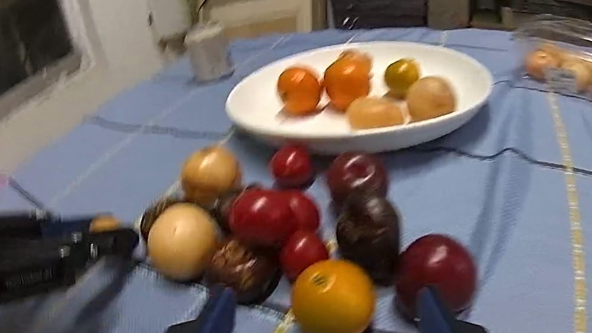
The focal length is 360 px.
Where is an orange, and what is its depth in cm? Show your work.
Position in the image: (331, 297)
Edge pixels: (291, 302), (374, 302)
Size in the image = 374 - 291 = 83 px
Actual size ≈ 3.6 cm
Distance from the camera = focal length · actual size / size in the image = 360 · 3.6 / 83 = 15.6 cm
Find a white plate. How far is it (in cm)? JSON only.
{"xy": [253, 106], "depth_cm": 35.7}
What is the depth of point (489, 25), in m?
1.141
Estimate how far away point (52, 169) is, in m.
0.373
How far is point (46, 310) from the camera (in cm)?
19.7
